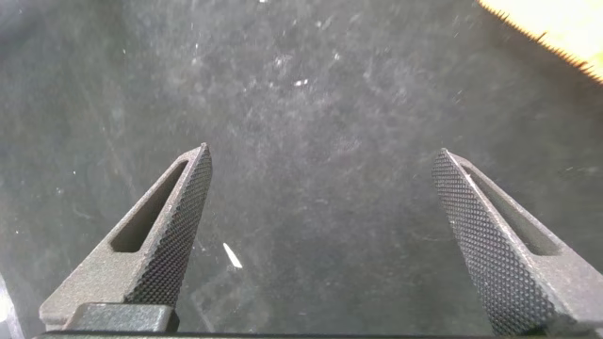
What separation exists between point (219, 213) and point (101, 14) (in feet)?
0.88

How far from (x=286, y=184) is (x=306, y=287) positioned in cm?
7.5

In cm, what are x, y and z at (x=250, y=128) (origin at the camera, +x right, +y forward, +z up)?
(-4.1, 25.2, 3.6)

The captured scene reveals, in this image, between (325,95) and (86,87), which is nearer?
(325,95)

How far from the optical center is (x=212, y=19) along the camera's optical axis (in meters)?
0.29

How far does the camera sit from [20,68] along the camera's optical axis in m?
0.34

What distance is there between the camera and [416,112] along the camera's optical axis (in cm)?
22.3

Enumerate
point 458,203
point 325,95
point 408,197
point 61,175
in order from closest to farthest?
1. point 458,203
2. point 408,197
3. point 325,95
4. point 61,175

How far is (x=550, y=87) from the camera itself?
0.675 ft

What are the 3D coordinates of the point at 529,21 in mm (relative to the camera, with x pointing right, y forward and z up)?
(159, 209, 105)

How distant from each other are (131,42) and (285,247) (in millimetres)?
258

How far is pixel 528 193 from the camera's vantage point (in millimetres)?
194

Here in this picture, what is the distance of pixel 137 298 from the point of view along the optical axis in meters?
0.07

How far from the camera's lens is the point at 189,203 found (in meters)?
0.11

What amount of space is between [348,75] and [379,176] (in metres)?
0.09

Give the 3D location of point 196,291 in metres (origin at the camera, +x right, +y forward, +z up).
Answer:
(-0.077, 0.229, -0.089)

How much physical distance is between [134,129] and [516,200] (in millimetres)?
308

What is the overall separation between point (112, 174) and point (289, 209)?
0.553 feet

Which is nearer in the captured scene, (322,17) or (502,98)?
(502,98)

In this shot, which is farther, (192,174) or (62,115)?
(62,115)

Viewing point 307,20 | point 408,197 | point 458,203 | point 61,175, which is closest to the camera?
point 458,203

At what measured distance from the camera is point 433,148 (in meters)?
0.21

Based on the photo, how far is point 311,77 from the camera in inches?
9.85
